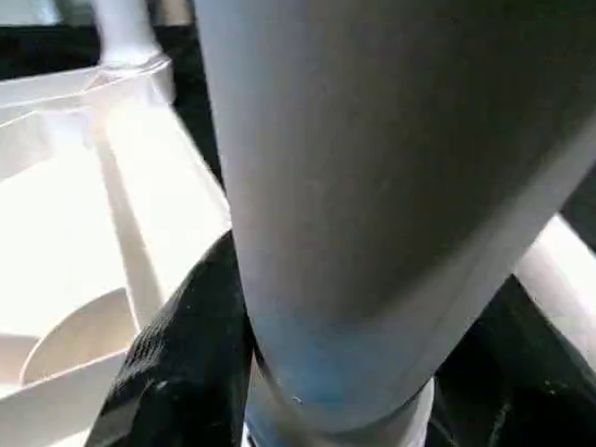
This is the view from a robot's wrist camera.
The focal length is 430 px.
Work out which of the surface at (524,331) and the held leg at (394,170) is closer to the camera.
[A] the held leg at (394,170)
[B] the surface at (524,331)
A
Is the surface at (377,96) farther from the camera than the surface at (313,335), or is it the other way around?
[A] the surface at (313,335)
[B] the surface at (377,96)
A
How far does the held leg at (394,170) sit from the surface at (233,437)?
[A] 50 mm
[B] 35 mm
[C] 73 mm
A
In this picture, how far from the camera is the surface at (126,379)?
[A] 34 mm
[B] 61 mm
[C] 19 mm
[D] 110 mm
B
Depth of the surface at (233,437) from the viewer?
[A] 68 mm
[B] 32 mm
A
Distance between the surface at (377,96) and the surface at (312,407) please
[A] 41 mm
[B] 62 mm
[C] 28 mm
B
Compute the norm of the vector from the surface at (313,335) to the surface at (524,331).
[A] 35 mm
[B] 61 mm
A
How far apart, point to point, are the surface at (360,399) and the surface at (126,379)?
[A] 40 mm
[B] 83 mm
A
